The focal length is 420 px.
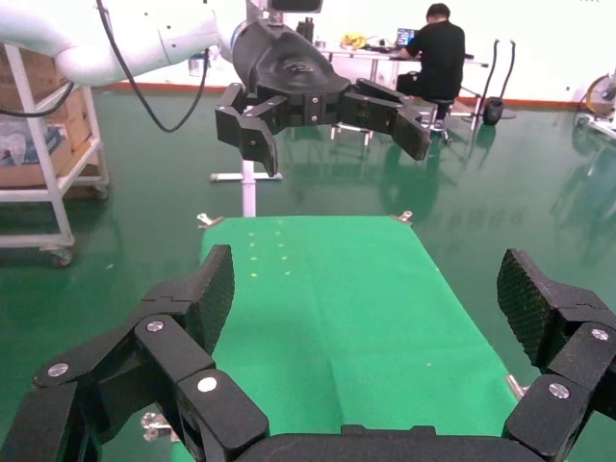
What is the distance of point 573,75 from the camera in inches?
186.40

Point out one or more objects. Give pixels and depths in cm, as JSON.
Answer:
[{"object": "table", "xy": [336, 289], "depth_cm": 97.6}]

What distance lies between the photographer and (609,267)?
233.1 centimetres

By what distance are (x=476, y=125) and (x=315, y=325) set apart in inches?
166.30

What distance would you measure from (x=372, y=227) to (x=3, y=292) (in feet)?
5.629

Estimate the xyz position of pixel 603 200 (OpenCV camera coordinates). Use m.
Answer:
(2.249, -0.232, 3.007)

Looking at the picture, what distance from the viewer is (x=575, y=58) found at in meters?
4.628

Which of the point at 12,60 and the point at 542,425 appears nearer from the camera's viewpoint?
the point at 542,425

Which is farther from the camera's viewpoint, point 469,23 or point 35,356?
point 469,23

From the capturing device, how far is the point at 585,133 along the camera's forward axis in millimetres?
4237

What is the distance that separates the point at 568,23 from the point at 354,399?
210.56 inches

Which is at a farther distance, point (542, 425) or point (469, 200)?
point (469, 200)

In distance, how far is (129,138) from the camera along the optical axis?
11.888ft

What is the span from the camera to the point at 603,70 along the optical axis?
15.411ft

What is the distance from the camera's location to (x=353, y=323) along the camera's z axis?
88.1 centimetres

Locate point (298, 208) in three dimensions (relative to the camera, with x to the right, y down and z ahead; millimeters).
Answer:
(-54, -150, 2824)

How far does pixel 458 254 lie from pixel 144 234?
1.768 m

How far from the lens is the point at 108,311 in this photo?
1.827 m
